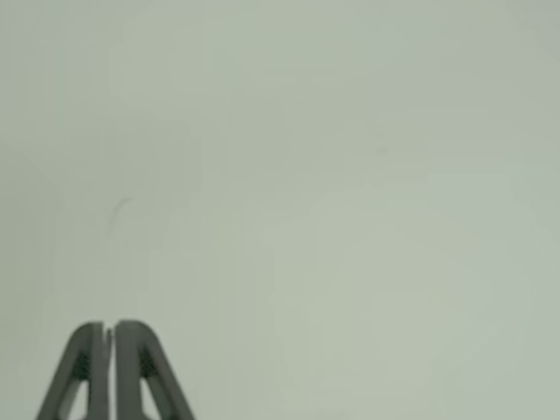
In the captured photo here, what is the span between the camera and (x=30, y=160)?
1.893 feet

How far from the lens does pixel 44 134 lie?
571 mm

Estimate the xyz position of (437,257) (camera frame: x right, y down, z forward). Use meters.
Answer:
(0.146, 0.048, 0.670)

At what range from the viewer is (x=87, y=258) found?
0.62 m

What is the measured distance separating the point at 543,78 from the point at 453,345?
0.27 m

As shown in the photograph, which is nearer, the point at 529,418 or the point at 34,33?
the point at 34,33

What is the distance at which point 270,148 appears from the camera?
23.92 inches

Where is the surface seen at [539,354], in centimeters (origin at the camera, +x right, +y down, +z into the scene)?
(26.1, 15.2, 72.6)

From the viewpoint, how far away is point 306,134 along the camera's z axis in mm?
607

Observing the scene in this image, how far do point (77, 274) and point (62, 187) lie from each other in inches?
3.77

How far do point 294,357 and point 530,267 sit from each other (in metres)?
0.24

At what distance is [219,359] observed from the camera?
0.69 metres

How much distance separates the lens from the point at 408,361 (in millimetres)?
714

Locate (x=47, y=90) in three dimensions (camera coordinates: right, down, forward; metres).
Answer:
(-0.207, -0.112, 0.557)

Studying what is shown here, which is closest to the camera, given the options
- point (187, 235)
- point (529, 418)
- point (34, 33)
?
point (34, 33)

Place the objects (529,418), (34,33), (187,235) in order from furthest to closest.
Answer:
(529,418), (187,235), (34,33)

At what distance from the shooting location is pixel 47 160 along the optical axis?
579mm

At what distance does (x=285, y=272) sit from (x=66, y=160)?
0.802 feet

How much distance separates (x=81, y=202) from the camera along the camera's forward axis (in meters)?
0.60

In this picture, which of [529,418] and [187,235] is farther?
[529,418]

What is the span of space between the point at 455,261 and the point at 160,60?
34.3 centimetres

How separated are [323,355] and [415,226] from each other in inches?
6.45
